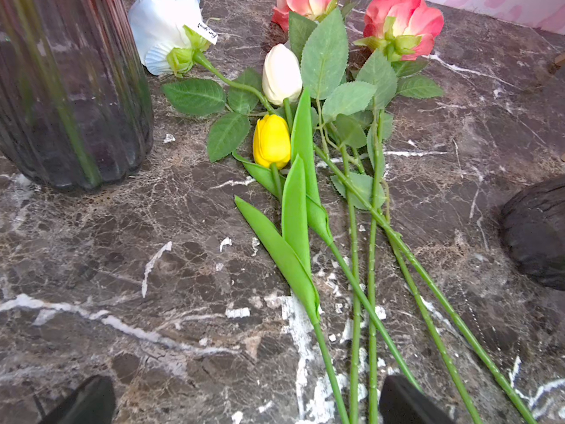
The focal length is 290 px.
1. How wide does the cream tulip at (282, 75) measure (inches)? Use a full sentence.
A grasp on the cream tulip at (282, 75) requires a jaw opening of about 1.4 in.
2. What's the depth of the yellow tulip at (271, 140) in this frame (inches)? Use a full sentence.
From the lens, the yellow tulip at (271, 140) is about 9.7 in away.
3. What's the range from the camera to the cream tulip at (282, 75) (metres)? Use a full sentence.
The z-distance from the camera to the cream tulip at (282, 75) is 0.267 m.
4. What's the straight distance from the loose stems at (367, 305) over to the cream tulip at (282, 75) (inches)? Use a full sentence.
The distance separating the loose stems at (367, 305) and the cream tulip at (282, 75) is roughly 7.9 in.
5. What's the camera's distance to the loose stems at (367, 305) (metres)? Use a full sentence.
Looking through the camera, the loose stems at (367, 305) is about 0.228 m away.
